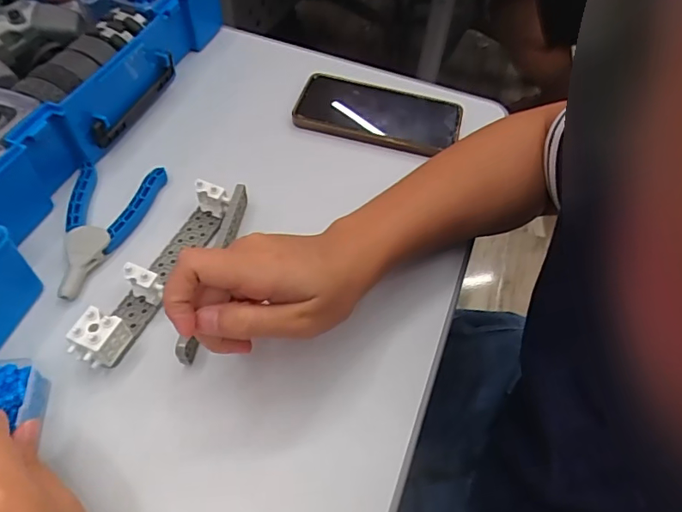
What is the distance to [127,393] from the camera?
320 mm

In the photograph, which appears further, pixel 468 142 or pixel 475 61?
pixel 475 61

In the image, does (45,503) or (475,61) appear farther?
(475,61)

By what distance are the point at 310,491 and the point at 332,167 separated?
298 millimetres

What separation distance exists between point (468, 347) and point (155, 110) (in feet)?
1.248

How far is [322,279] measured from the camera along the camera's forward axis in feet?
0.892

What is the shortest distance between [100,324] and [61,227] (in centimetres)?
12.8

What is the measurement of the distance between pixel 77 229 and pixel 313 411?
22.3 centimetres

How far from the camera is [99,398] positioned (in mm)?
318

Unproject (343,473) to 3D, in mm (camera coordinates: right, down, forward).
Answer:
(1, 134, 302)

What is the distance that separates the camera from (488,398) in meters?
0.448

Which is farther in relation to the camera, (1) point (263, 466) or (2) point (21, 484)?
(1) point (263, 466)

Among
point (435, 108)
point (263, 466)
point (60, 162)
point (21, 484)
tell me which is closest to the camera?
point (21, 484)

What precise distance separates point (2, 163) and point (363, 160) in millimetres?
289

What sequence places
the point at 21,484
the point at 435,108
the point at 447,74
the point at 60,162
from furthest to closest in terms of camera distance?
the point at 447,74 → the point at 435,108 → the point at 60,162 → the point at 21,484

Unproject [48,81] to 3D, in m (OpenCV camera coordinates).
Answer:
(-0.230, -0.138, 0.385)

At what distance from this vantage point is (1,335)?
0.329 meters

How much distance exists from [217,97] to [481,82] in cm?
119.3

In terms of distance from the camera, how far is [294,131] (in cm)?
47.0

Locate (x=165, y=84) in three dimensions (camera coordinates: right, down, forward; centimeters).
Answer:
(-17.1, -16.7, 47.7)

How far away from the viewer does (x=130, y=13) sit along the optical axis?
45.1 cm

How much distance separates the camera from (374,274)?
1.014 feet

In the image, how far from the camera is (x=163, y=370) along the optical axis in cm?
33.0
